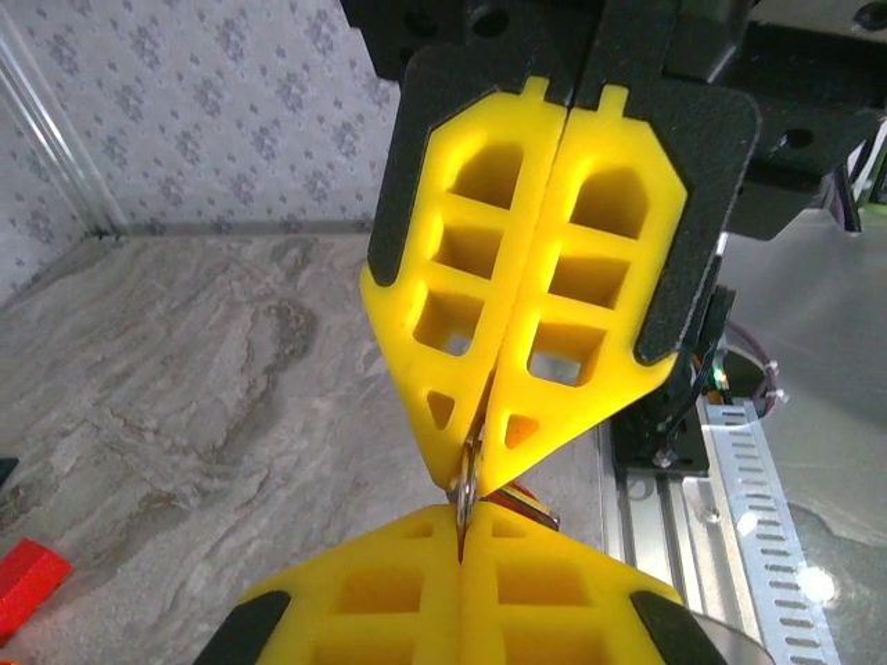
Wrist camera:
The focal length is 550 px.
side offset from the gripper to the red block at (32, 568):
left 0.297 m
forward end effector travel left to the red block at (32, 568):
0.197 m
